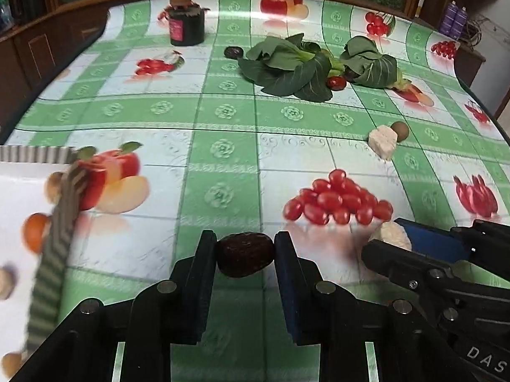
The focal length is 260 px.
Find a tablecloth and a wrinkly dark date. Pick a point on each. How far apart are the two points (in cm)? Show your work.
Tablecloth: pixel (226, 139), depth ≈ 23.0 cm
Wrinkly dark date: pixel (244, 254), depth ≈ 11.0 cm
Offset in the image plane ≈ 7.0 cm
Depth offset = 23.0 - 11.0 = 12.0 cm
Distance = sqrt(offset in the image plane^2 + depth offset^2) = sqrt(7.0^2 + 12.0^2) = 13.9 cm
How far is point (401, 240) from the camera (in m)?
0.134
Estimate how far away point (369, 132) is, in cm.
25.4
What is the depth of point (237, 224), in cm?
17.8
